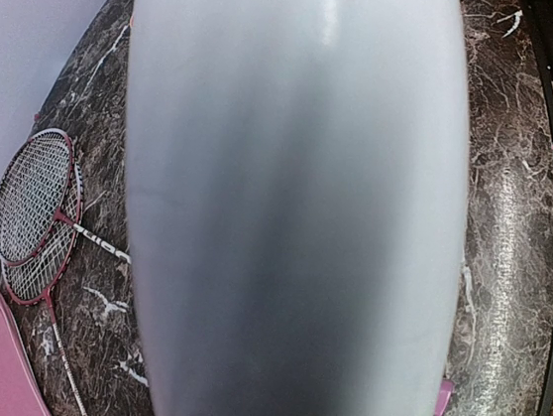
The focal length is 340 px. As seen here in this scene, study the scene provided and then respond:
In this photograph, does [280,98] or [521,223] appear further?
[521,223]

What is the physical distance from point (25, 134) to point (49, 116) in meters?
0.088

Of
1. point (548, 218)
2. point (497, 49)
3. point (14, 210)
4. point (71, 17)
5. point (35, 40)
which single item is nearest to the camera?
point (548, 218)

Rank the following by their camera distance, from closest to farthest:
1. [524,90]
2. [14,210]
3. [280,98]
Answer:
1. [280,98]
2. [524,90]
3. [14,210]

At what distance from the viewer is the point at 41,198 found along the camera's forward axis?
38.4 centimetres

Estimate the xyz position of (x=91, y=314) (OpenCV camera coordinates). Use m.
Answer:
(-0.186, 0.105, 0.295)

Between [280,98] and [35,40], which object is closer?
[280,98]

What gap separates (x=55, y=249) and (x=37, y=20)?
1.493 feet

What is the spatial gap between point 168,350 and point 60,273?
0.351m

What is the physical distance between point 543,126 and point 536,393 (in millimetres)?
203

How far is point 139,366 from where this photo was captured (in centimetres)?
25.9

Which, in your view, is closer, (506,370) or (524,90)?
(506,370)

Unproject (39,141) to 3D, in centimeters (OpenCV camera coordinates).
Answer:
(-36.4, -10.3, 42.8)

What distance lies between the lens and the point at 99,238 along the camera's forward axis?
0.302 m

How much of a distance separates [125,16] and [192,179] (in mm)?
601

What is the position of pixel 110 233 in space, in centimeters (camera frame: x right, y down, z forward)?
(-17.0, 2.6, 31.9)

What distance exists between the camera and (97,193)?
0.347 m

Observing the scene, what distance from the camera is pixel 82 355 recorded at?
283 millimetres

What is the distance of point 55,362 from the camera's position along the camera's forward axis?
11.54 inches

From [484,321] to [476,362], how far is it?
0.028 meters

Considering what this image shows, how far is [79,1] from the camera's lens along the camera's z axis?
0.530 metres

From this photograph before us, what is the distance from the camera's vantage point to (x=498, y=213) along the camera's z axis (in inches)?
8.11

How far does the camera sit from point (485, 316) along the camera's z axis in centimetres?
18.8
